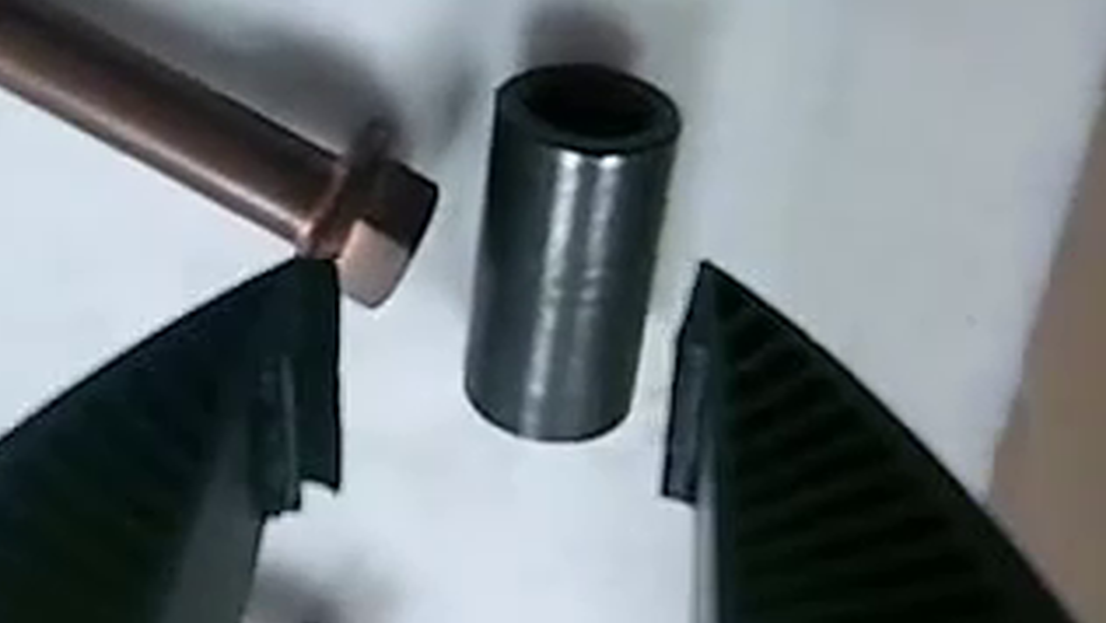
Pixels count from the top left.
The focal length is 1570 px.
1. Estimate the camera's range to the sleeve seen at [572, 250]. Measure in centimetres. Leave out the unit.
14.4
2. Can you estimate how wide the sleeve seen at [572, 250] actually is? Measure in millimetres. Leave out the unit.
17
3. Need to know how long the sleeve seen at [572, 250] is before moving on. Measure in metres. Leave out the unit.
0.037
